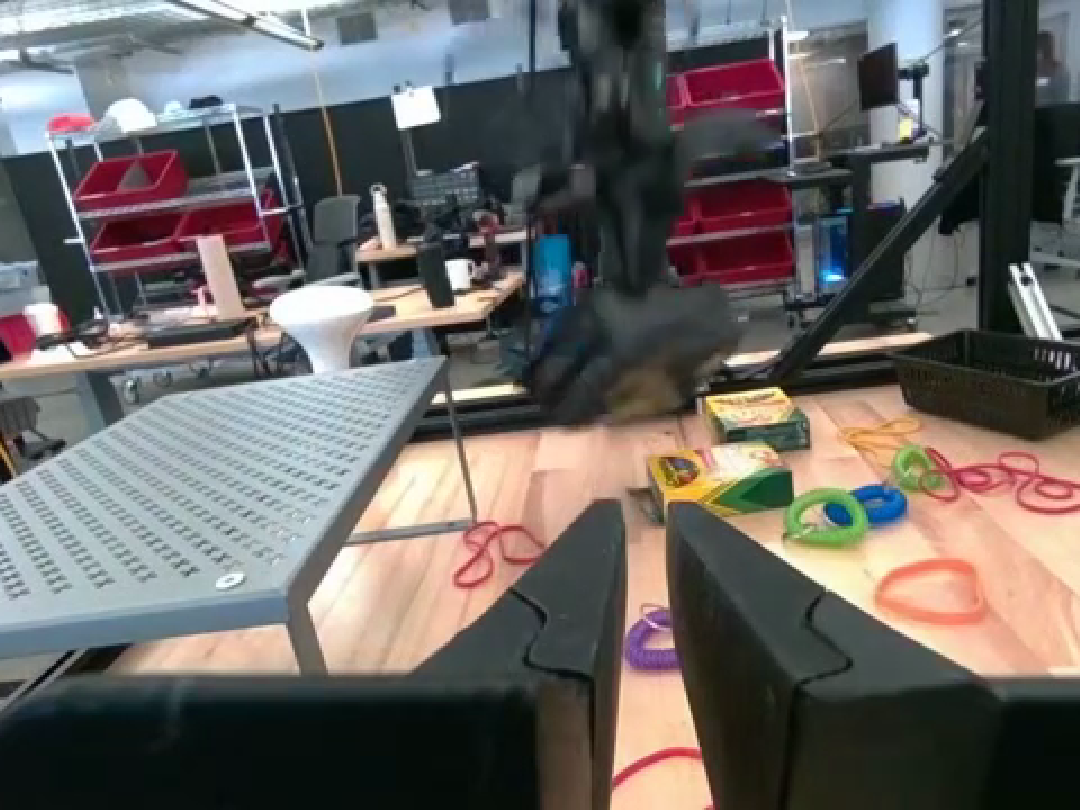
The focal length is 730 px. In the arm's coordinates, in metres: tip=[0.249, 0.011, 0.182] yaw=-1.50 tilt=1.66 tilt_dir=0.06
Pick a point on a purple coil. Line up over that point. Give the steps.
Purple coil: pixel (649, 660)
Where the gripper would land: below the picture
Offset right in the picture: about -0.008 m
Offset up in the picture: about 0.242 m
Picture right, in the arm's axes = (cos(yaw), sin(yaw)) = (cos(-1.50), sin(-1.50)) = (0.071, -0.997)
Picture up, in the arm's axes = (-sin(yaw), cos(yaw)) = (0.997, 0.071)
Move = offset right * picture right + offset up * picture up = -0.008 * (0.071, -0.997) + 0.242 * (0.997, 0.071) = (0.241, 0.025) m
New position = tip + move = (0.249, 0.011) + (0.241, 0.025) = (0.490, 0.036) m
Distance to move = sqrt(0.241^2 + 0.025^2) = 0.242 m
Lined up already (within 0.02 m)? 0.242 >= 0.02, so no
